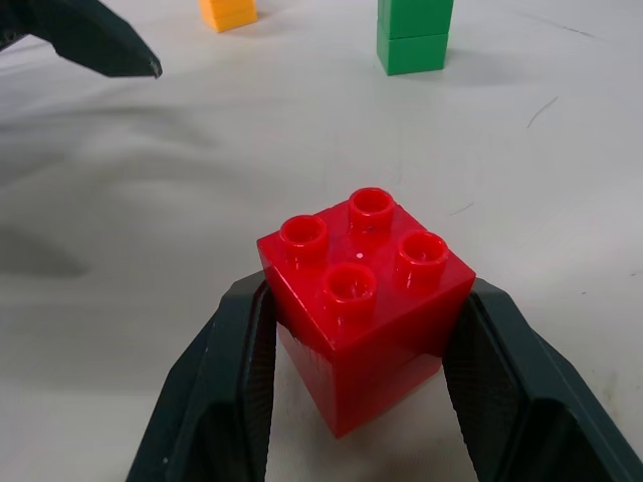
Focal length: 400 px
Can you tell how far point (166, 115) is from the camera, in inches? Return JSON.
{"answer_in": 7.8}

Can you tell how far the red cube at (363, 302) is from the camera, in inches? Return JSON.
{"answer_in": 2.6}

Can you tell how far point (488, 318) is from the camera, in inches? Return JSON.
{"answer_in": 2.9}

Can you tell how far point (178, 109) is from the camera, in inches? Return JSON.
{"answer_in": 7.9}

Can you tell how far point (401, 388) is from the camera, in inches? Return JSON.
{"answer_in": 3.5}

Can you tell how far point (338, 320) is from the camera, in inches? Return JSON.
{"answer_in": 2.7}

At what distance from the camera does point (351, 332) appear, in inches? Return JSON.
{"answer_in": 2.7}

